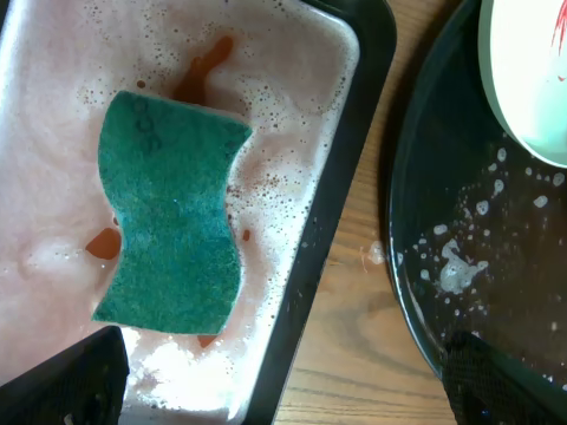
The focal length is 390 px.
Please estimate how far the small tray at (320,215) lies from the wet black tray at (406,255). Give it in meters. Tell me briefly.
Roughly 0.067 m in a straight line.
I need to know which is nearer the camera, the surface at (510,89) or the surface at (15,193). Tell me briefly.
The nearer one is the surface at (15,193).
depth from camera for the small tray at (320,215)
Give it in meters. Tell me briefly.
0.229 m.
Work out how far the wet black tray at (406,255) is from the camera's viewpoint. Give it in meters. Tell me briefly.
Close to 0.249 m.
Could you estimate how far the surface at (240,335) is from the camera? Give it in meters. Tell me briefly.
Looks like 0.230 m.
